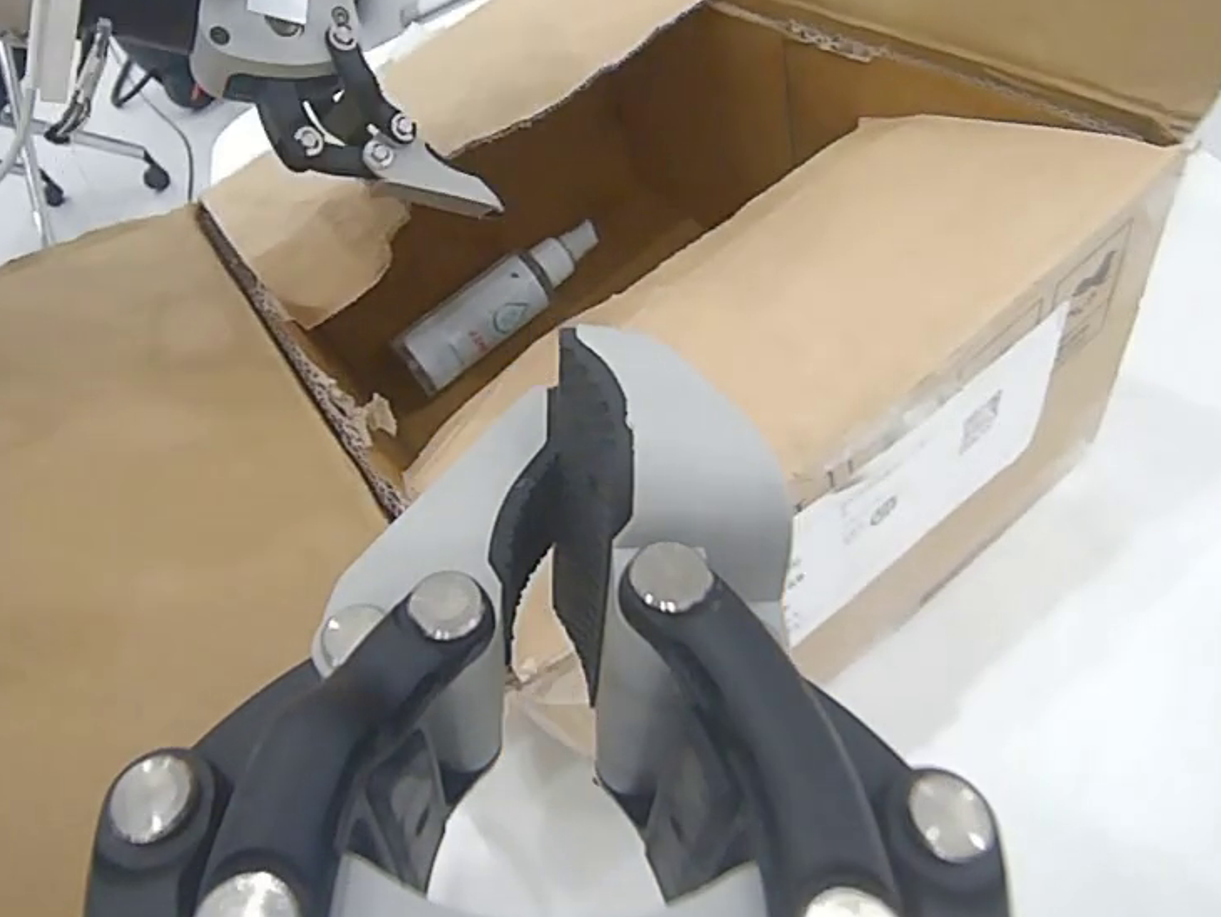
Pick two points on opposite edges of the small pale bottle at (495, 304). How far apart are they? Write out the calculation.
Physical span ~ 12.1 cm
Opposite edges: (410, 372), (594, 227)
Span in the image = sqrt((594 - 410)**2 + (372 - 227)**2) = 234 px
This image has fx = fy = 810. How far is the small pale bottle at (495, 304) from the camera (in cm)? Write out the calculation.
Distance = focal length * physical span / span in the image = 810 * 12.1 / 234 = 41.9 cm
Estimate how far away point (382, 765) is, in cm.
7.4
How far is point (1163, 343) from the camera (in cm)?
34.5
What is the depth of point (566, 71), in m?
0.324
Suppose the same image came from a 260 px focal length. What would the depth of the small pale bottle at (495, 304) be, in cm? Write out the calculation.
Distance = focal length * physical span / span in the image = 260 * 12.1 / 234 = 13.4 cm
